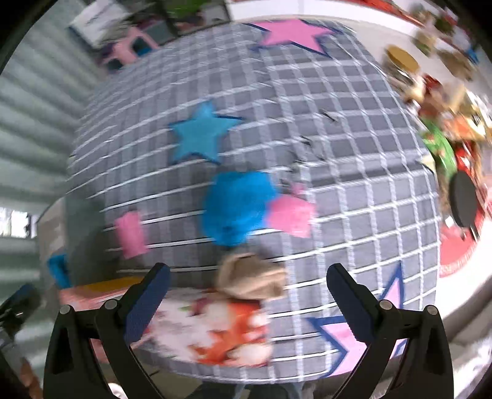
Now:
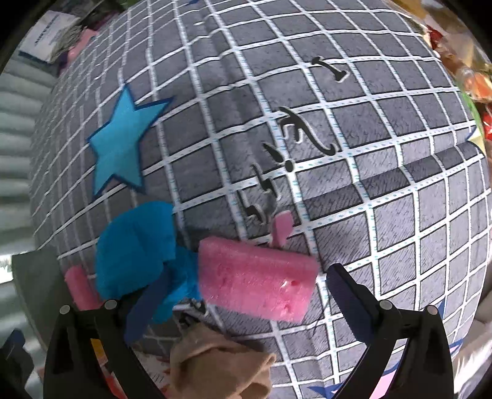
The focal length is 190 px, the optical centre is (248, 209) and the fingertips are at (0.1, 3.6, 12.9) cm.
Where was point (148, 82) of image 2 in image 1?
[222, 102]
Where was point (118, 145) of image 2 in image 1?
[201, 135]
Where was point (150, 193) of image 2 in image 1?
[223, 166]
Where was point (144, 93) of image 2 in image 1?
[218, 108]
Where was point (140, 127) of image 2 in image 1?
[218, 128]
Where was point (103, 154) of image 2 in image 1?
[186, 138]
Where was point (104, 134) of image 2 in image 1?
[188, 126]
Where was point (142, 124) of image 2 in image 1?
[220, 127]
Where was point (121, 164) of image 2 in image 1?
[203, 147]
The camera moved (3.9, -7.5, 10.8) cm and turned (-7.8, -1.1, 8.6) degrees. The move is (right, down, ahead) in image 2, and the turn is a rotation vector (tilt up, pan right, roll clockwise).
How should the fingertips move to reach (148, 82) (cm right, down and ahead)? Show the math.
In image 1: (222, 102)
Lens distortion: too large to triangulate
Estimated depth ≈ 13.4 cm
Right of the camera ≈ -9.7 cm
Down from the camera ≈ -12.4 cm
From the fingertips = (right, down, depth) − fingertips = (-9.7, -12.4, 13.4) − (0.1, 3.6, 12.9) = (-9.8, -16.0, 0.5) cm
Would the fingertips close on that exact spot? no
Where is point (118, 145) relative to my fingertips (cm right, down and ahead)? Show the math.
In image 1: (201, 135)
Lens distortion: too large to triangulate
Estimated depth ≈ 14.4 cm
Right of the camera ≈ -12.5 cm
Down from the camera ≈ -6.2 cm
From the fingertips = (right, down, depth) − fingertips = (-12.5, -6.2, 14.4) − (0.1, 3.6, 12.9) = (-12.6, -9.8, 1.5) cm
Would the fingertips close on that exact spot? no
